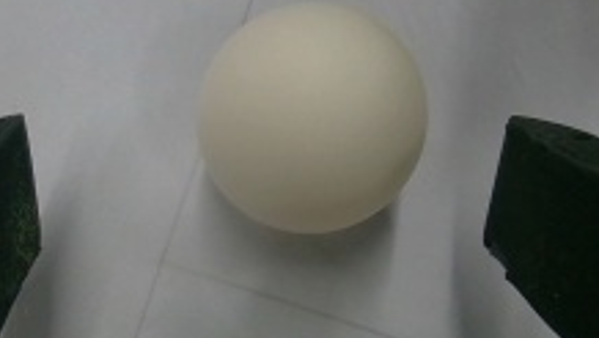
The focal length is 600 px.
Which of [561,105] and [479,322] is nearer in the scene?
[479,322]

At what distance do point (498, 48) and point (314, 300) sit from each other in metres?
0.084

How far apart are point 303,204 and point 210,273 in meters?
0.027

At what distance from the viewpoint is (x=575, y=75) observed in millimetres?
161

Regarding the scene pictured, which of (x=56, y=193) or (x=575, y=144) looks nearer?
(x=575, y=144)

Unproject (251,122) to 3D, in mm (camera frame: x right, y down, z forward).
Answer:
(-8, -7, 93)

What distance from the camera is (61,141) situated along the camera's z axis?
4.54 inches

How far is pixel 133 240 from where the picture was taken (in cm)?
11.1

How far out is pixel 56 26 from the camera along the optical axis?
0.127 metres

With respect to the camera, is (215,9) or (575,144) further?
(215,9)

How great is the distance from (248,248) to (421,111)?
4.2 centimetres

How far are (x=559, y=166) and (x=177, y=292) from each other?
0.220 ft

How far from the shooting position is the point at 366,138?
93 mm

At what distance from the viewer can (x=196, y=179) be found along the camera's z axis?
12.0 centimetres

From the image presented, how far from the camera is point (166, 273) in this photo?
11.0cm

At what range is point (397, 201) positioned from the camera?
5.15 inches

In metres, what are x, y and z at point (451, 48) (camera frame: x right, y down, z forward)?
(0.037, -0.029, 0.154)

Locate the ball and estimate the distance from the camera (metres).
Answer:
(314, 116), 0.091 metres
